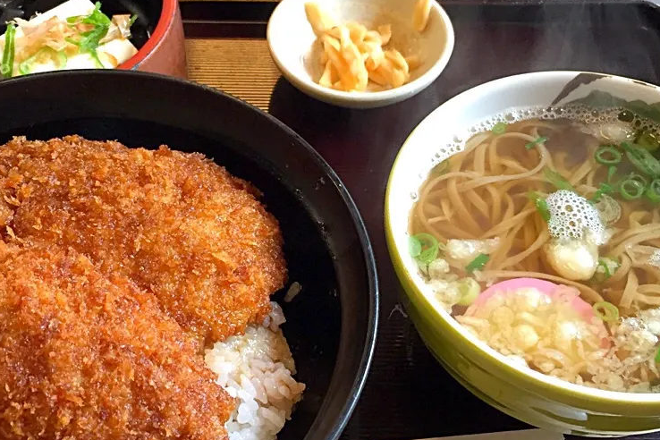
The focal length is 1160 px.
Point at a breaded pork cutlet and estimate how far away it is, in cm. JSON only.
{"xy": [132, 222], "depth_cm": 41.1}
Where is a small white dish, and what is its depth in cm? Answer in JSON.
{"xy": [368, 12], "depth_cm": 52.4}
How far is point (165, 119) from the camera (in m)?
0.437
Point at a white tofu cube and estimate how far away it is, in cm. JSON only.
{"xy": [79, 60], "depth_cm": 47.4}
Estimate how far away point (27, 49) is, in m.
0.481
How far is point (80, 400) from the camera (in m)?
0.363
